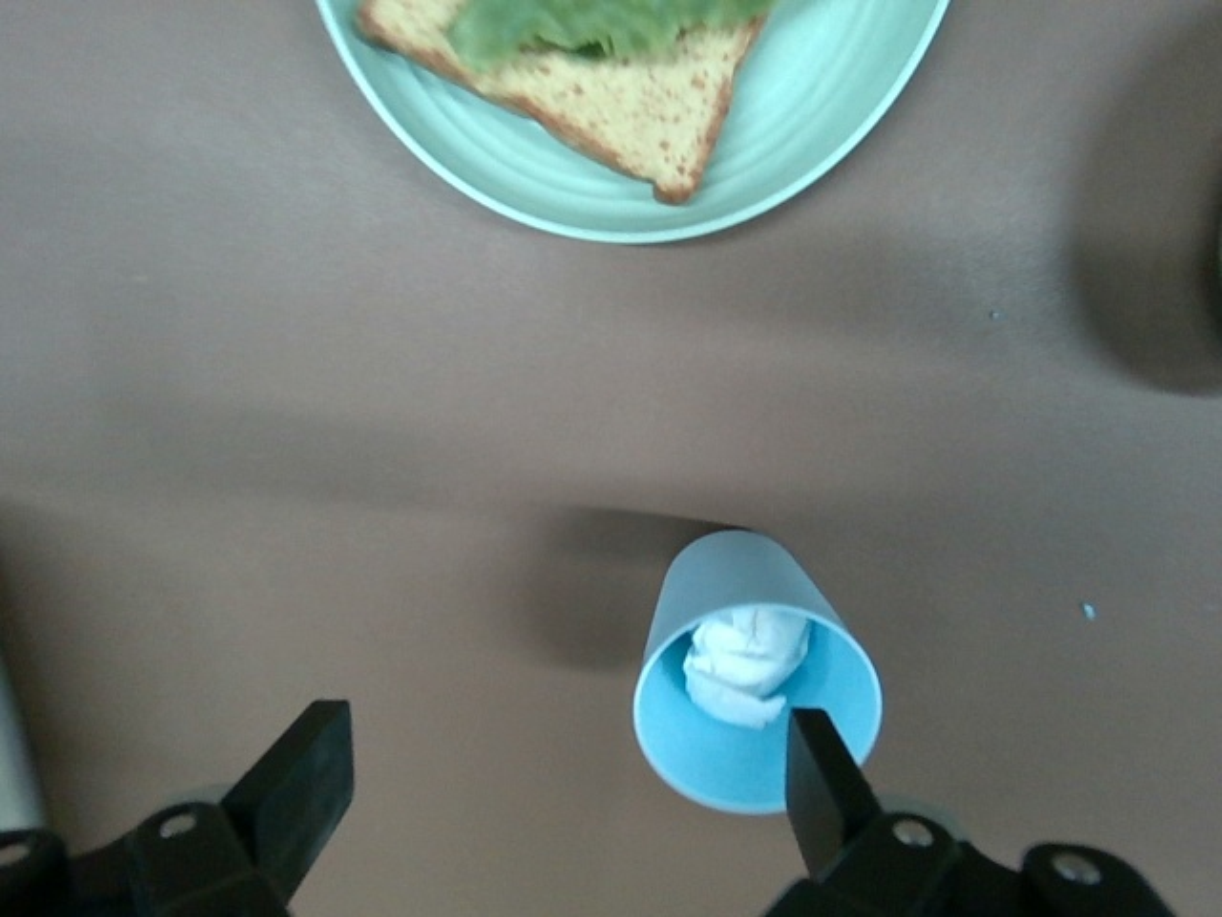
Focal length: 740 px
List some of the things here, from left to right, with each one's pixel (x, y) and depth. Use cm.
bread slice: [659, 121]; 23.1 cm
light blue cup: [713, 763]; 26.1 cm
crumpled white paper: [734, 663]; 26.9 cm
turquoise plate: [820, 75]; 23.7 cm

